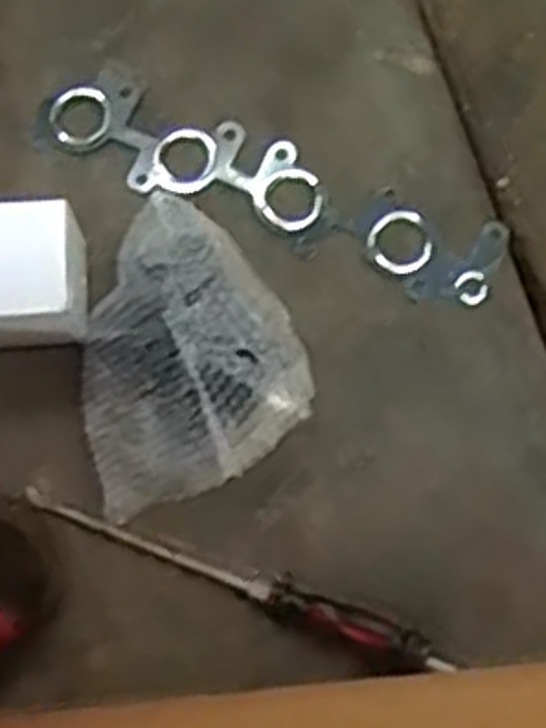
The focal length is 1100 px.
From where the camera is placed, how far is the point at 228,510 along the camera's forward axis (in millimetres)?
667

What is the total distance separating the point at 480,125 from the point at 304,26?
13.6 cm

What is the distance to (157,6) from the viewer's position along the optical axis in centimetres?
73.2

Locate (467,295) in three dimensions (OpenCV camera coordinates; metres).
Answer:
(0.122, -0.043, 0.679)

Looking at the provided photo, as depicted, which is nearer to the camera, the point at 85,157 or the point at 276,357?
the point at 276,357

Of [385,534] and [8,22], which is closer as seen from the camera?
[385,534]

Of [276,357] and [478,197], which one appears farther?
[478,197]

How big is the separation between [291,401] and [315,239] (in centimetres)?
12.1

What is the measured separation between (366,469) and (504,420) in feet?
0.286

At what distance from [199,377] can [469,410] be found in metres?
0.162

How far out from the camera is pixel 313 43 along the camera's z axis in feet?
2.300

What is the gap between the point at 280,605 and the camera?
0.642 metres

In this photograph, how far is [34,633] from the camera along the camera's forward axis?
65.0cm

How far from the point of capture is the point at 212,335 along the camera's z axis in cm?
61.6

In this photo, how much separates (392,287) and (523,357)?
93 millimetres

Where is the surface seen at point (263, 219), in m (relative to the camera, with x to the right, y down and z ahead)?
(-0.006, -0.093, 0.705)

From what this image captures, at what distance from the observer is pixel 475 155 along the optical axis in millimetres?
717

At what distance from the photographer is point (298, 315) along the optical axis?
2.255 ft

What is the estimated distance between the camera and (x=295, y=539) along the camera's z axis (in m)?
0.663

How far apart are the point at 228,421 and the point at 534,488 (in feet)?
0.607

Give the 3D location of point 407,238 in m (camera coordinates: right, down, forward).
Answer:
(0.087, -0.082, 0.704)
